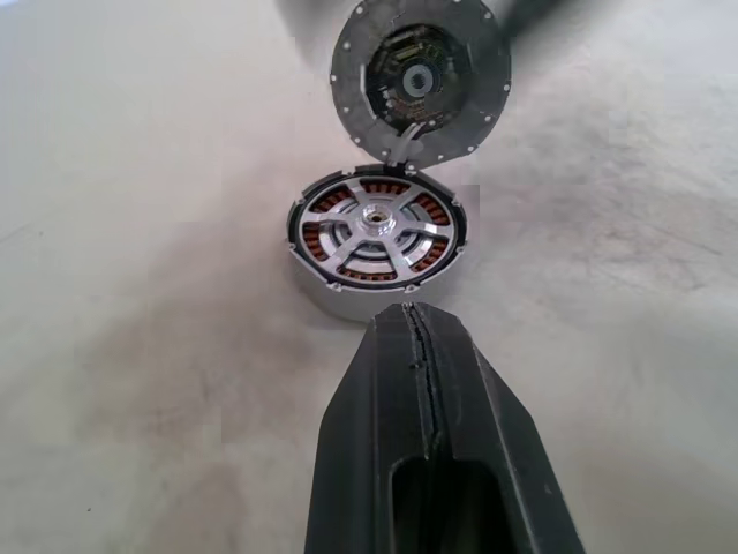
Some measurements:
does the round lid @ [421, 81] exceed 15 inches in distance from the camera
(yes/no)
no
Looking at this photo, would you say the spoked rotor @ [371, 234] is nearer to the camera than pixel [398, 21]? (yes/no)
no
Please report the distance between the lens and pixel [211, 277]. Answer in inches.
9.3 inches
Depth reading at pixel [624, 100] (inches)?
13.6 inches
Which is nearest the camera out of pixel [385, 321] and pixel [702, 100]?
pixel [385, 321]
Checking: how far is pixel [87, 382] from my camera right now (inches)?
7.9 inches
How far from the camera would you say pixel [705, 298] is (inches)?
8.8 inches
